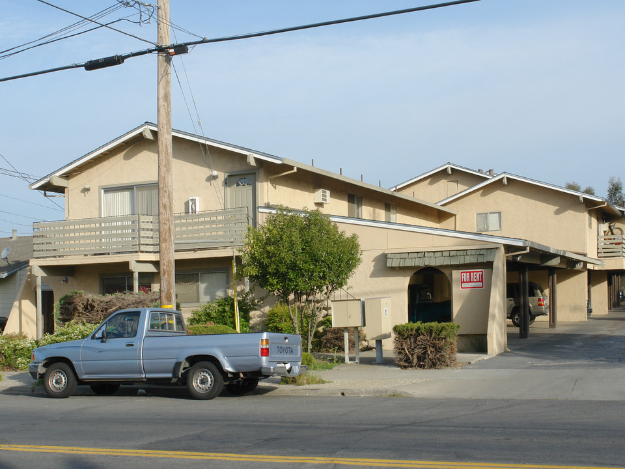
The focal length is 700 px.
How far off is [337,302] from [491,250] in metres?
4.54

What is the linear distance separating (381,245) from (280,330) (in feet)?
12.6

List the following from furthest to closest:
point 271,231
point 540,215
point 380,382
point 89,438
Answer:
point 540,215 → point 271,231 → point 380,382 → point 89,438

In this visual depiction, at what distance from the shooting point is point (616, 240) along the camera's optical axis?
3193 centimetres

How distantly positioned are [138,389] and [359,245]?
7.55 metres

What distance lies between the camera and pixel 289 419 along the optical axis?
1034cm

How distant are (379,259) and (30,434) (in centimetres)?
1222

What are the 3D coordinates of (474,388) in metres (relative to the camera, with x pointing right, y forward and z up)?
(3.05, 13.05, -2.91)

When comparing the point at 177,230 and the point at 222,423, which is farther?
the point at 177,230

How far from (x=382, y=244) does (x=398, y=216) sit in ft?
28.6

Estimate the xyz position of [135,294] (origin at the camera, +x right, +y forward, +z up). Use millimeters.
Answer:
(-5140, 20283, -1746)

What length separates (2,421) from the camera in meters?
11.0

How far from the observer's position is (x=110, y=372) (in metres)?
13.5

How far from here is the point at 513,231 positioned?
31.5 meters

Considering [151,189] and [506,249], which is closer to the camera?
[506,249]

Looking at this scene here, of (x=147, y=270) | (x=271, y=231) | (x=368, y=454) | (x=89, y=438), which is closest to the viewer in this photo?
(x=368, y=454)

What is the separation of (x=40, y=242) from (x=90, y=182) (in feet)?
10.4

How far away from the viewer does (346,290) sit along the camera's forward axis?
2050 cm

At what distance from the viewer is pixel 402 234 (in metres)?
20.1

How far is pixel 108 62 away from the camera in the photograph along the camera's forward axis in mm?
14879

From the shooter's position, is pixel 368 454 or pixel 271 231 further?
pixel 271 231

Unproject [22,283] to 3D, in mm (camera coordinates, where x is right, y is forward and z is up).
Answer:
(-10209, 24731, -1732)

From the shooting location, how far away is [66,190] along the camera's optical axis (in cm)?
2506
